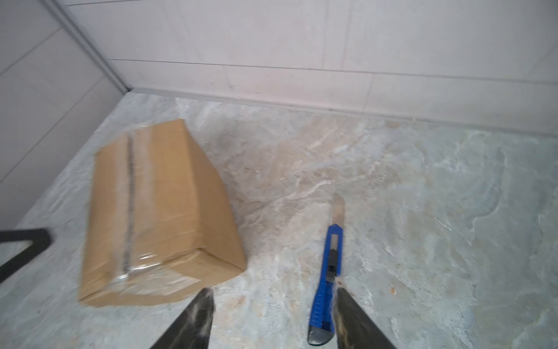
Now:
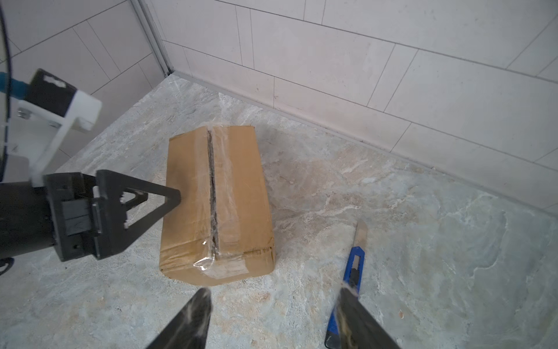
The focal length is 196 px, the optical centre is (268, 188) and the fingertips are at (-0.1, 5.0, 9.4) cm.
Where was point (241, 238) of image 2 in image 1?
[159, 245]
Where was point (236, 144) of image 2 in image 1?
[159, 142]
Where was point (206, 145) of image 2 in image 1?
[126, 151]
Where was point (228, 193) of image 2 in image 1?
[147, 198]
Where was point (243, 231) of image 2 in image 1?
[162, 237]
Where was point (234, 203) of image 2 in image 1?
[153, 207]
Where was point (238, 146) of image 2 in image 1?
[162, 144]
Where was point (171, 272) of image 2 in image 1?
[92, 301]
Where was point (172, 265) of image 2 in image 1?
[87, 293]
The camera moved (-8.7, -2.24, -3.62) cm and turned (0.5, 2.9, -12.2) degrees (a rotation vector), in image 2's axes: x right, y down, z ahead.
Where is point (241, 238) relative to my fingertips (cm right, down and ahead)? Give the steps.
In image 1: (159, 245)
Lens distortion: small
Without the rotation = (159, 245) rotated by (-0.5, -2.9, 12.2) degrees = (135, 222)
Shift in x = 135 - 241 = -106 px
Pixels from centre = 135 - 268 = -133 px
Depth = (focal length * move right - pixels from centre * move ahead) / shift = (196 * (-8.7) - (-133) * (-3.62)) / (-106) = (-1705.2 - 481.46) / (-106) = -2186.66 / (-106) = 20.6 cm
Right of the camera ~ -2.9 cm
Down from the camera ~ 4.9 cm
From the fingertips = (right, down, depth) - fingertips = (-2.9, 4.9, 20.6) - (-0.1, 5.0, 9.4) = (-2.8, -0.1, 11.2) cm
Between the fingers? no
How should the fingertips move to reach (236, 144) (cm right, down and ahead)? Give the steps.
In image 1: (159, 142)
Lens distortion: small
Without the rotation = (159, 142) rotated by (-0.5, -2.9, 12.2) degrees = (158, 119)
Shift in x = 158 - 236 = -78 px
Pixels from centre = 158 - 268 = -110 px
Depth = (focal length * move right - pixels from centre * move ahead) / shift = (196 * (-8.7) - (-110) * (-3.62)) / (-78) = (-1705.2 - 398.2) / (-78) = -2103.4 / (-78) = 27.0 cm
Right of the camera ~ -4.5 cm
Down from the camera ~ -5.7 cm
From the fingertips = (right, down, depth) - fingertips = (-4.5, -5.7, 27.0) - (-0.1, 5.0, 9.4) = (-4.4, -10.7, 17.6) cm
Between the fingers? no
